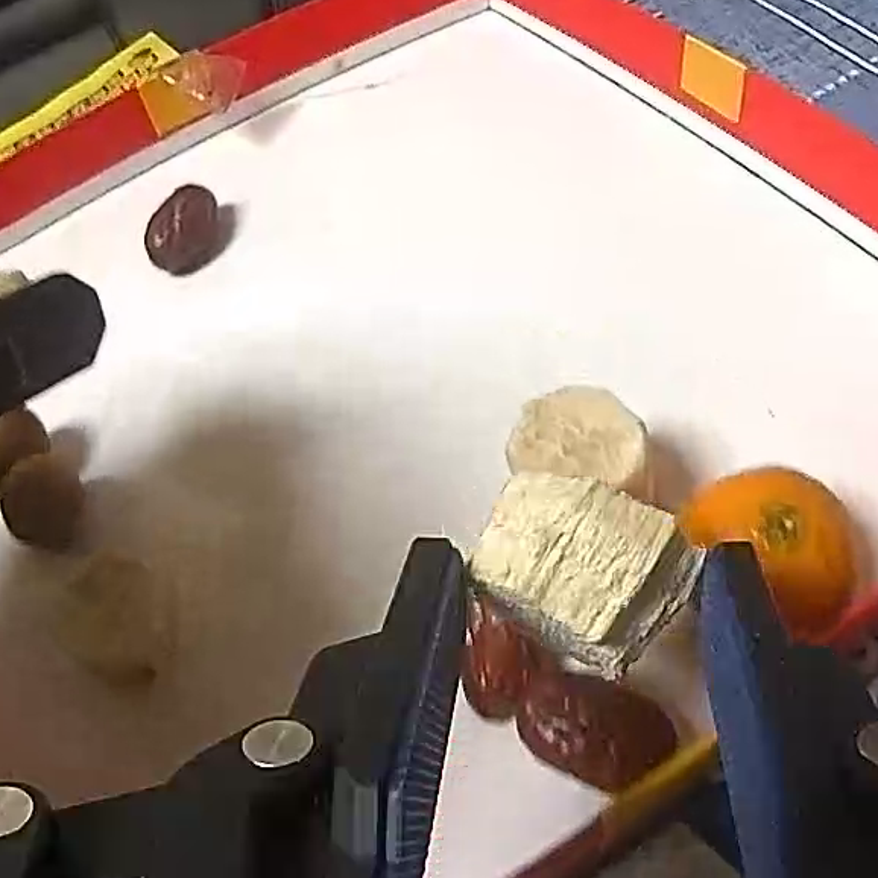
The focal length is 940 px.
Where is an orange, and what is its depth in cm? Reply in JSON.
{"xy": [780, 512], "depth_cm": 15.2}
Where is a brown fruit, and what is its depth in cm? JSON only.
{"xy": [44, 492], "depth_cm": 18.3}
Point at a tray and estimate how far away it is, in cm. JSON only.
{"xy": [492, 183], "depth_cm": 26.0}
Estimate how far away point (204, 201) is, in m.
0.253
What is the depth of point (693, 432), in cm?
19.6
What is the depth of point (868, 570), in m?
0.170
